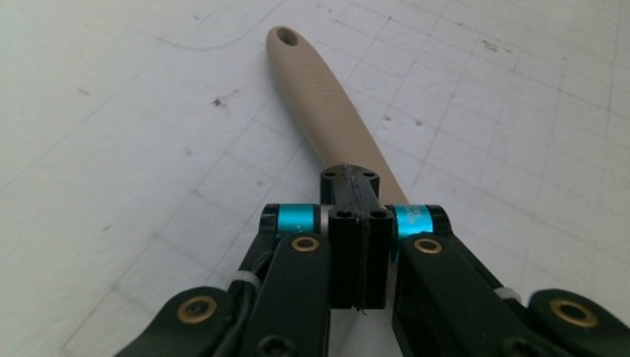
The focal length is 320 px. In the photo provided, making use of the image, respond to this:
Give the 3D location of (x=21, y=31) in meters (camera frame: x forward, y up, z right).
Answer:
(0.150, 0.068, -0.137)

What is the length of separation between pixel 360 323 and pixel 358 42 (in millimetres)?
133

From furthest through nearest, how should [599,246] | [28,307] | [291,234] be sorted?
[599,246] > [28,307] > [291,234]

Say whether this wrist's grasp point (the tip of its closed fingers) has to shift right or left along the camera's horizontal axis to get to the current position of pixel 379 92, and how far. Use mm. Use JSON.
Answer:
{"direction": "right", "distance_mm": 20}

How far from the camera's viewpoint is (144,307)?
0.100 m

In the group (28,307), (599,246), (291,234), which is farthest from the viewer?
(599,246)

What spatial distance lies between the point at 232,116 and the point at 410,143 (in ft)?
0.253

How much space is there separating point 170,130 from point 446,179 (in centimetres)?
11.5

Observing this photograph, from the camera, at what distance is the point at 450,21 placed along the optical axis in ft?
0.594

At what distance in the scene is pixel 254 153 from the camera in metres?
0.130

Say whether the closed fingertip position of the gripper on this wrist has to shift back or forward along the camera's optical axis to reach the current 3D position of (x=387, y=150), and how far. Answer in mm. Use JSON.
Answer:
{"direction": "forward", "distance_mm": 22}

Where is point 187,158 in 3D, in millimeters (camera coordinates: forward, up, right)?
(126, 8, -50)

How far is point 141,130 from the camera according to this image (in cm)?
13.0

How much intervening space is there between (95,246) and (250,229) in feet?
0.168

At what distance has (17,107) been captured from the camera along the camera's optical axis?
130 millimetres

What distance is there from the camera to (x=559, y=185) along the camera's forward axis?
135mm

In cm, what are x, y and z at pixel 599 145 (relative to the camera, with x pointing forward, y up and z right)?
(14.7, 1.5, 13.1)

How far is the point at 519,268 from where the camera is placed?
116 mm

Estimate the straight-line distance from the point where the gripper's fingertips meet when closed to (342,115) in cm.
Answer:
3.0

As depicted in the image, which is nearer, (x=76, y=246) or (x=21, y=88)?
(x=76, y=246)

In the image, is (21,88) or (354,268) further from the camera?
(21,88)

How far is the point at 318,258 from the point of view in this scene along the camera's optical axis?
63mm

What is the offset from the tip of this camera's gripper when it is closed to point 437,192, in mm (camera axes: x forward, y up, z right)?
(15, 2, 39)

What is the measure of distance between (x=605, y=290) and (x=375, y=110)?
4.29 inches

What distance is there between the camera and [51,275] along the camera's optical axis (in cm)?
10.2

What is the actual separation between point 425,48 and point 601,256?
0.393 feet

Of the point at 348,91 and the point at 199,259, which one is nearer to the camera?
the point at 199,259
